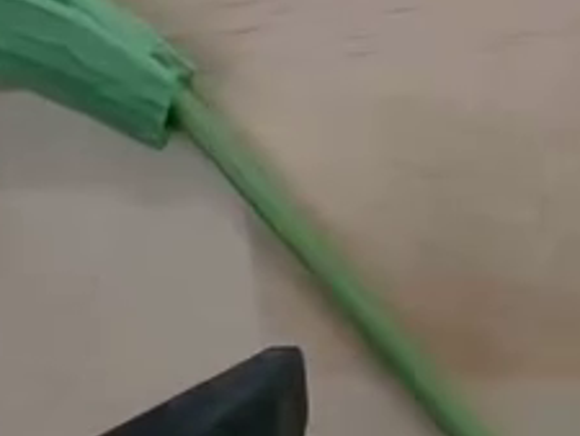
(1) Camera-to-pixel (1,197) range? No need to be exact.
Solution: 6 inches
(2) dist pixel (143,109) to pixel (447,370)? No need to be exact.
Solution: 2 inches
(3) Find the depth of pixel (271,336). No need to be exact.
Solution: 5 inches
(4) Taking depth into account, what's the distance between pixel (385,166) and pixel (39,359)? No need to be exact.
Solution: 3 inches
